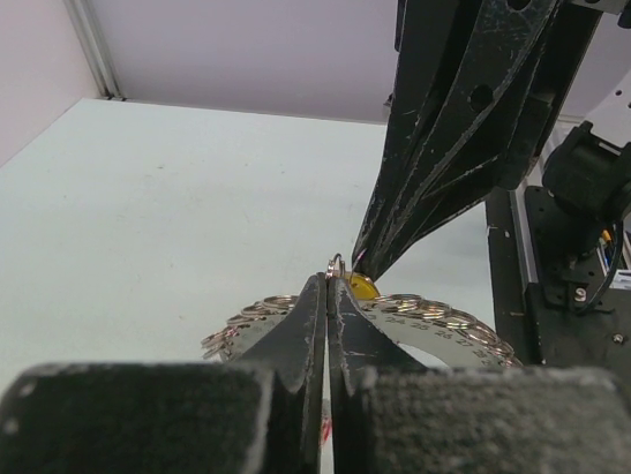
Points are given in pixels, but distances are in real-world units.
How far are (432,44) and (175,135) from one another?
641 millimetres

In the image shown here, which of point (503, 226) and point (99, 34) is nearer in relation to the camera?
point (503, 226)

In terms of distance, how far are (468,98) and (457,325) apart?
8.4 centimetres

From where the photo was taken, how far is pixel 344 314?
106 millimetres

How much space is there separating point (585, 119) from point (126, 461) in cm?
50.6

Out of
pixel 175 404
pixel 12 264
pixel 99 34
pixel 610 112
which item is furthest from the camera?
pixel 99 34

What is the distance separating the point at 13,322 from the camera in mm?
485

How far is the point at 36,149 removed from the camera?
71.3cm

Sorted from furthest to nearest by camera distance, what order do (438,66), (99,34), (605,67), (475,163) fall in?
(99,34) → (605,67) → (475,163) → (438,66)

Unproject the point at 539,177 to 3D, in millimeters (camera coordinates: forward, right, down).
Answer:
(620, 316, -85)

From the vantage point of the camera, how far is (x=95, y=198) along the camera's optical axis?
0.626 metres

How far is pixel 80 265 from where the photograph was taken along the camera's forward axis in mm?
540

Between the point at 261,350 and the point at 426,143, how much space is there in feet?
0.365

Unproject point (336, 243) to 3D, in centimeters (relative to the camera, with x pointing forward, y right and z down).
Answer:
(55.2, 2.6, 0.8)

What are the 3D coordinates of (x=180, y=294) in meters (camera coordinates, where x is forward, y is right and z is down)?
(0.505, -0.149, 0.064)

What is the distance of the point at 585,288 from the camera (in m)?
0.469

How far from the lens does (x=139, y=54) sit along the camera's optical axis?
0.823 meters

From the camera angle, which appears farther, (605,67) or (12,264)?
(605,67)

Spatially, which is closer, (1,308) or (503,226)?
(1,308)

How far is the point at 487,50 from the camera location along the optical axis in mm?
148

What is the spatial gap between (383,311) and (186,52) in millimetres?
766

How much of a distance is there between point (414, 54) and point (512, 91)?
4.0cm

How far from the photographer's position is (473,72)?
0.503 ft
